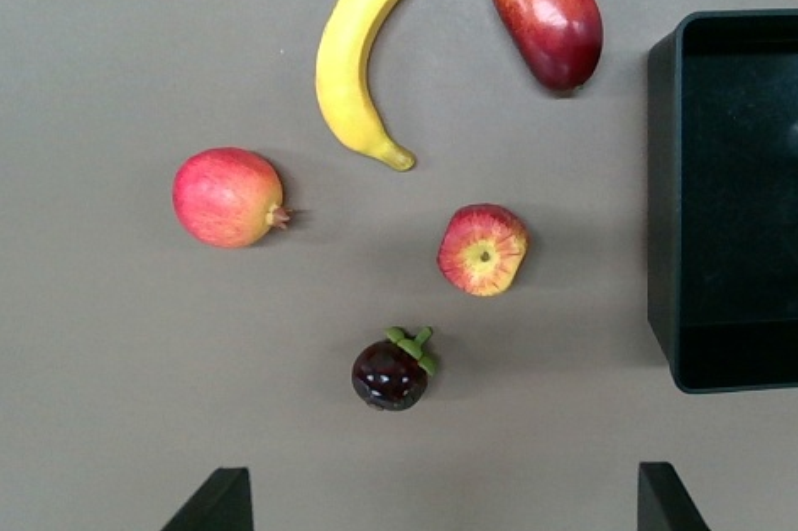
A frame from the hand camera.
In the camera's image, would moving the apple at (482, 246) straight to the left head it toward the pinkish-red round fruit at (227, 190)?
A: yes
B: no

A

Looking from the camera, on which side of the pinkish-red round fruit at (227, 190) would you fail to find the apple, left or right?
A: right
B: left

B

